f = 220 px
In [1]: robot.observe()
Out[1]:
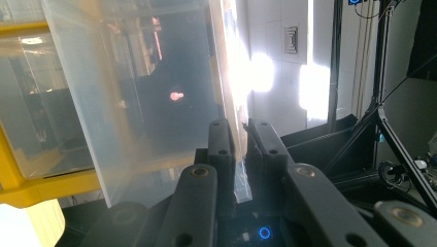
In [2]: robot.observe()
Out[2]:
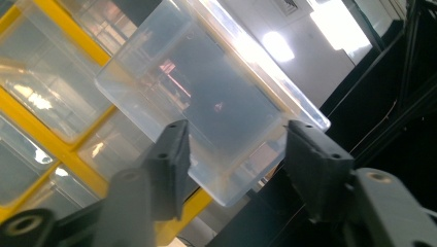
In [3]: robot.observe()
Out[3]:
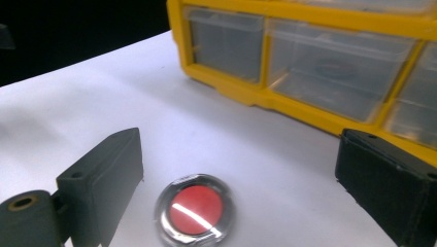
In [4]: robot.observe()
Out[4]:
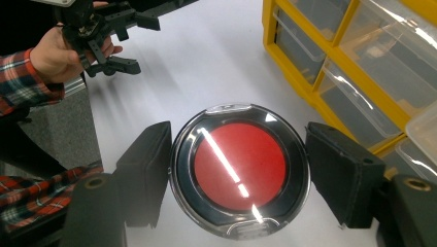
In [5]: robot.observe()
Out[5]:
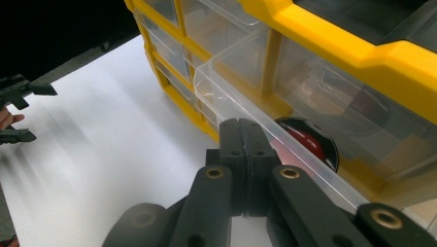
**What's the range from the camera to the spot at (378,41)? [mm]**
107 mm.

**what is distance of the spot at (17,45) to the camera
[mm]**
1223 mm.

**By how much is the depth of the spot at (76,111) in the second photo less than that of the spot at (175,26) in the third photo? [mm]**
81 mm.

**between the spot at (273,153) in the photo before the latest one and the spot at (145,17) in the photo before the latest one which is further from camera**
The spot at (145,17) in the photo before the latest one.

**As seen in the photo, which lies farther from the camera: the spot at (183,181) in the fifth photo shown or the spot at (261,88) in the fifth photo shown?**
The spot at (183,181) in the fifth photo shown.

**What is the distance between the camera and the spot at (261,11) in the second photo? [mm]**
3111 mm.

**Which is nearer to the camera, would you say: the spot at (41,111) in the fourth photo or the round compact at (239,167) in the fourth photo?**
The round compact at (239,167) in the fourth photo.

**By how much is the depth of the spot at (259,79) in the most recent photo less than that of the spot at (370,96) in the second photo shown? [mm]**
1000 mm.

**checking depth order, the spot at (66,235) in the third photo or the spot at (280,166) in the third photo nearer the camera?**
The spot at (66,235) in the third photo.

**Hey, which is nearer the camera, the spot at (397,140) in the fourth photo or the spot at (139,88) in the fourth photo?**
The spot at (397,140) in the fourth photo.

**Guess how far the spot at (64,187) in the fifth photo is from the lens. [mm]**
398 mm.

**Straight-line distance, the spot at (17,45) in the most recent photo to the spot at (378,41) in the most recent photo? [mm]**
1666 mm.

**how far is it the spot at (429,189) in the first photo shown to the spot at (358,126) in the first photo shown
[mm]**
446 mm.

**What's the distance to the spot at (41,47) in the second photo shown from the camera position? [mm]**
208 mm.

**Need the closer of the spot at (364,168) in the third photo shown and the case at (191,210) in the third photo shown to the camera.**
The spot at (364,168) in the third photo shown.

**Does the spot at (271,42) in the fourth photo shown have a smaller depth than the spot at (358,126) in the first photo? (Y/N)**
Y.

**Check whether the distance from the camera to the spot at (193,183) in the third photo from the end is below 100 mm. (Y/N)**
N.

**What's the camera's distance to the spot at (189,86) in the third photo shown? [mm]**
332 mm.

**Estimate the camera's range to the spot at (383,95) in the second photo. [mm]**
1183 mm.

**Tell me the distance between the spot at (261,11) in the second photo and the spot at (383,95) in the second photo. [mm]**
2401 mm.

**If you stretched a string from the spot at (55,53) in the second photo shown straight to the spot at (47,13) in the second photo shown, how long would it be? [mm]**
34 mm.

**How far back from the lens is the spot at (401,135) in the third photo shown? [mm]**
194 mm.

